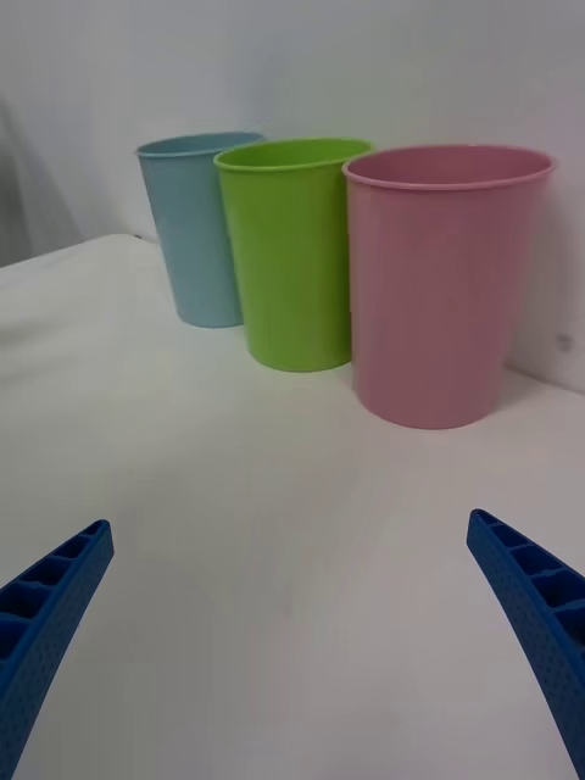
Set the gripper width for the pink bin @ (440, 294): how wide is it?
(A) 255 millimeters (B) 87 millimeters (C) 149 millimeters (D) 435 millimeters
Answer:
(C)
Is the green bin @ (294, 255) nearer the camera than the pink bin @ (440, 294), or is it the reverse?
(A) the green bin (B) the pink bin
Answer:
(B)
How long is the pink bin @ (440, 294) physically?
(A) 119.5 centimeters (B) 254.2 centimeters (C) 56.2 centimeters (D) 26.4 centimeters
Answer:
(D)
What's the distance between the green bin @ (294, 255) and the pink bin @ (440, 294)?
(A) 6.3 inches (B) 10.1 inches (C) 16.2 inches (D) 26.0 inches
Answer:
(A)
